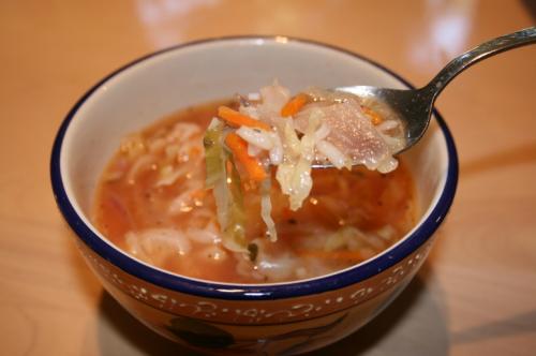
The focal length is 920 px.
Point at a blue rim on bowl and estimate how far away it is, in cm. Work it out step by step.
Position in the image: (250, 291)
Opposite edges: (57, 204), (440, 223)
Size in the image = sqrt((440 - 57)^2 + (223 - 204)^2) = 383 px
Real size ≈ 12.3 cm
Distance = focal length * real size / size in the image = 920 * 12.3 / 383 = 29.5 cm
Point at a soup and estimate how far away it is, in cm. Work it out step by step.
Position in the image: (190, 223)
Opposite edges: (97, 194), (408, 230)
Size in the image = sqrt((408 - 97)^2 + (230 - 194)^2) = 313 px
Real size ≈ 12.9 cm
Distance = focal length * real size / size in the image = 920 * 12.9 / 313 = 37.9 cm
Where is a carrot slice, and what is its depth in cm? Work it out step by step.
Position in the image: (240, 119)
Opposite edges: (218, 112), (269, 129)
Size in the image = sqrt((269 - 218)^2 + (129 - 112)^2) = 54 px
Real size ≈ 2.0 cm
Distance = focal length * real size / size in the image = 920 * 2.0 / 54 = 34.1 cm
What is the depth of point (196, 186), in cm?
39.3
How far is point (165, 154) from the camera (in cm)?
41.0
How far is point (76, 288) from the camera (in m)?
0.375
